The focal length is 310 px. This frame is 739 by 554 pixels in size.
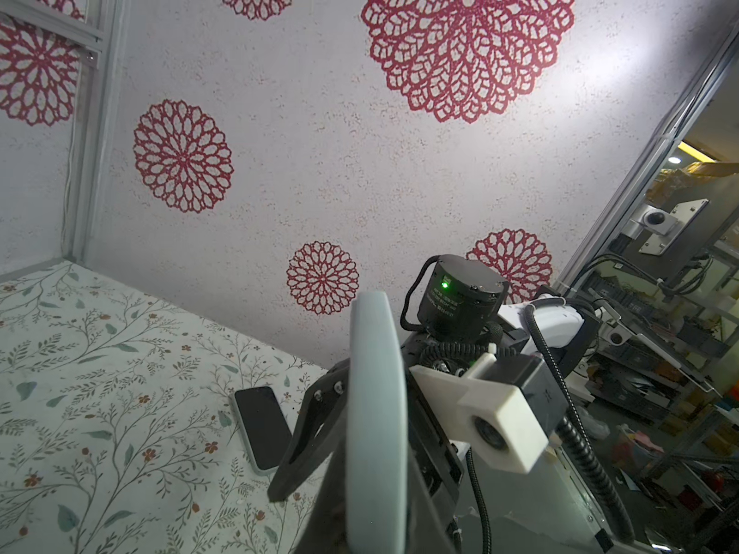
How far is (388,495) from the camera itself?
0.219 ft

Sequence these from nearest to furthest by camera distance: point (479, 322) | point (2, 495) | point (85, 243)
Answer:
1. point (479, 322)
2. point (2, 495)
3. point (85, 243)

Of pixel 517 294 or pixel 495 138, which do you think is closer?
pixel 495 138

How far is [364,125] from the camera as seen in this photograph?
2.028 ft

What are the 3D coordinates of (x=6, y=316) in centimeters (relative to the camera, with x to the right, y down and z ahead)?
(-57.3, 5.8, 49.0)

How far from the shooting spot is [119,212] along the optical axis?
691 mm

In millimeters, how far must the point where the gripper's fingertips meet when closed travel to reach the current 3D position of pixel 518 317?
336

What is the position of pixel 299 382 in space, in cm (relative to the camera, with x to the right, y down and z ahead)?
(-14.7, 20.4, 64.7)

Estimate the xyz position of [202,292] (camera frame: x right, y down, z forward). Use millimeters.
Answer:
(-398, 35, 745)

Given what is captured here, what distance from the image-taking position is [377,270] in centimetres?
71.2

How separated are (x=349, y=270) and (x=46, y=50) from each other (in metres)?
0.628

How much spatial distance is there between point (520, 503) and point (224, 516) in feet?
1.846

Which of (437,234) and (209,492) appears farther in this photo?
(437,234)

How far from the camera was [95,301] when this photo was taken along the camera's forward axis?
596 millimetres

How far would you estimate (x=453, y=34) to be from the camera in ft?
1.851

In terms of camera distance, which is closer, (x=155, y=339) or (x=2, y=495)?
(x=2, y=495)

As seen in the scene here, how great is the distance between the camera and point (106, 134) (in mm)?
634

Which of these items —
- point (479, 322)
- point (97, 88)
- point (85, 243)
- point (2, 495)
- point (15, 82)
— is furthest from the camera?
point (85, 243)

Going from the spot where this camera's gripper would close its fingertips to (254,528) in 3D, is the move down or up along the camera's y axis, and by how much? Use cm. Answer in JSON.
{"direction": "down", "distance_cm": 24.7}

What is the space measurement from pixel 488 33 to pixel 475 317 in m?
0.564

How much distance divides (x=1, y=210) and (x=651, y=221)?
3.951 feet

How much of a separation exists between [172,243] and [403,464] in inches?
31.22

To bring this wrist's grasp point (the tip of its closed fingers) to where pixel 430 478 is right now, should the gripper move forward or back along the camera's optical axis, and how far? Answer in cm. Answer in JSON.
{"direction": "forward", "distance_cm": 9.8}

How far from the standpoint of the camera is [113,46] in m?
0.578

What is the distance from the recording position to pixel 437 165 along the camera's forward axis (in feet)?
2.085

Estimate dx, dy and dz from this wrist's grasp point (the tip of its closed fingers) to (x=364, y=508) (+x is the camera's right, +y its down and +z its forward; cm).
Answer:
(-0.1, -0.5, -3.0)

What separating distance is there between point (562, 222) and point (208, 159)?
75.9 centimetres
